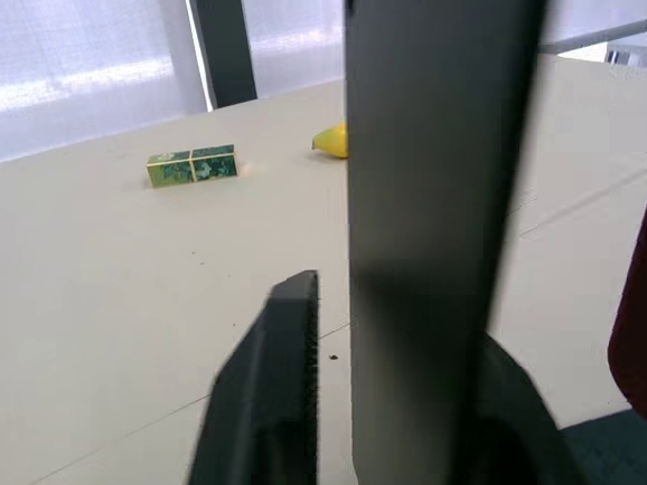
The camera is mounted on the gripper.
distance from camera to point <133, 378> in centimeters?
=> 19.8
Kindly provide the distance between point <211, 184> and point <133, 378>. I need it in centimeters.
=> 19.7
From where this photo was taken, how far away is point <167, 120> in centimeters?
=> 66.1
